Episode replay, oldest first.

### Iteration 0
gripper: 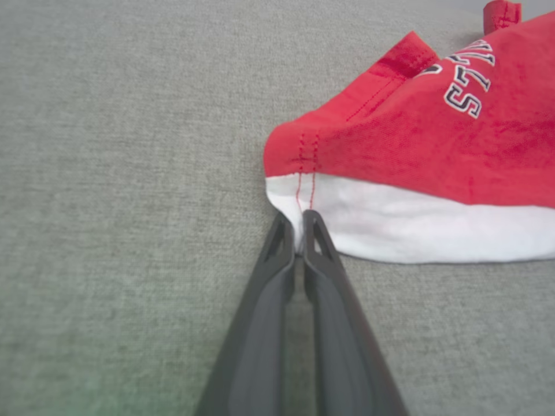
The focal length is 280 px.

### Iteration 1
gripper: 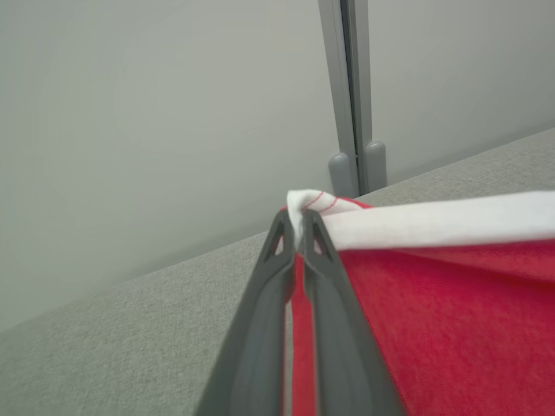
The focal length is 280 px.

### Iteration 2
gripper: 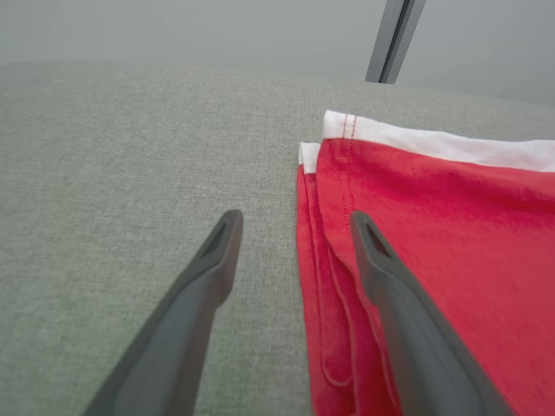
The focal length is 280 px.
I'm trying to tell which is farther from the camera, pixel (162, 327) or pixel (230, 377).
Pixel (230, 377).

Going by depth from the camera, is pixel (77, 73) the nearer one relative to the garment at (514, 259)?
Nope.

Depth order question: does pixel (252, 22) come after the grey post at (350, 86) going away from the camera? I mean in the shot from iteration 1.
Nope.

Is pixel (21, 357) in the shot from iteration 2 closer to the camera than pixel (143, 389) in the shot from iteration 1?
Yep.

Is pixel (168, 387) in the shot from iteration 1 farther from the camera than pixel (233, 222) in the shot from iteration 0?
Yep.

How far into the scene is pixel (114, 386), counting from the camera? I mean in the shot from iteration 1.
187mm.

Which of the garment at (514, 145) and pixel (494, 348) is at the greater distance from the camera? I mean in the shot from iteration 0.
The garment at (514, 145).

